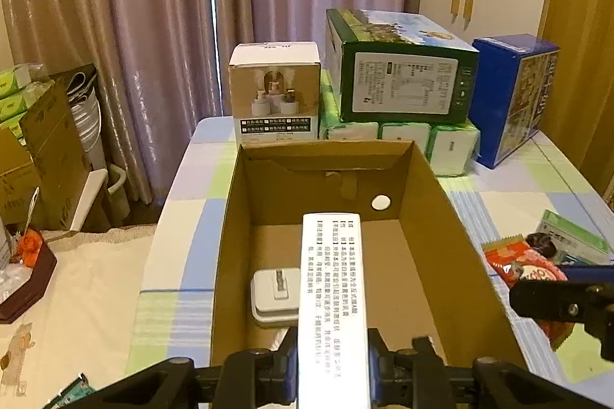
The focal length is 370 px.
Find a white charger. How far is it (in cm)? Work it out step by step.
Pixel: (272, 296)
Endpoints: (275, 268), (275, 326)
Size in pixels = 326 - 268 = 58 px
Real size ≈ 6.4 cm
Distance from the camera = focal length × real size / size in pixels = 370 × 6.4 / 58 = 40.8 cm
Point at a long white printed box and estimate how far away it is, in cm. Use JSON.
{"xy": [333, 308], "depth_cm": 13.6}
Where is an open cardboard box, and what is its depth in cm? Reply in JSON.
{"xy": [463, 249], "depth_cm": 32.1}
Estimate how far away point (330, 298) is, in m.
0.139
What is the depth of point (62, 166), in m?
0.933
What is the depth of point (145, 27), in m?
1.157
